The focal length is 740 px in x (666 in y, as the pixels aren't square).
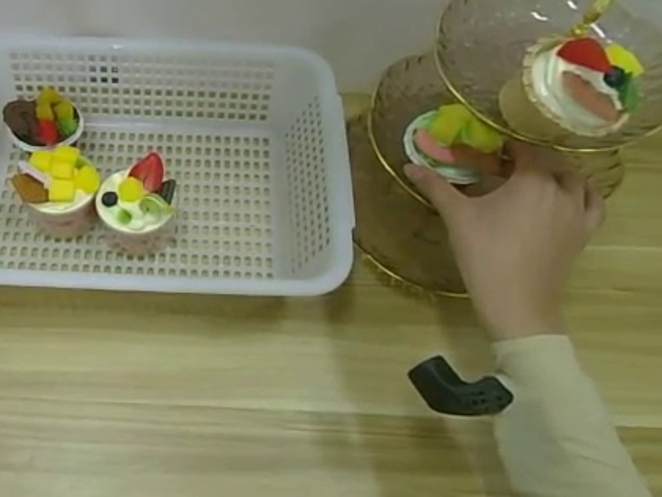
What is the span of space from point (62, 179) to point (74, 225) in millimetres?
54

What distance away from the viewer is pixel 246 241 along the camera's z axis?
2.223ft

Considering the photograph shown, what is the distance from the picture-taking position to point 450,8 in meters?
0.534

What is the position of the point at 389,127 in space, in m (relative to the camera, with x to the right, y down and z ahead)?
(0.048, -0.110, 0.623)

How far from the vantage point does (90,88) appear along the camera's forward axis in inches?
26.05

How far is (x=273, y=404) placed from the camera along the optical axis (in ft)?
2.055

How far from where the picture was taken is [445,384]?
504 mm

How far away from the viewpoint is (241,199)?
699 millimetres

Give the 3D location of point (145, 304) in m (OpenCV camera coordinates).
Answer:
(-0.161, 0.056, 0.646)

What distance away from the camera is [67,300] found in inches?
24.82

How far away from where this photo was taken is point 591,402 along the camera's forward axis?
50.1cm

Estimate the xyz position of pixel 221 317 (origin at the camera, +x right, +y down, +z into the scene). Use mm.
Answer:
(-95, 67, 660)

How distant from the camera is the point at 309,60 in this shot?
66.4 cm
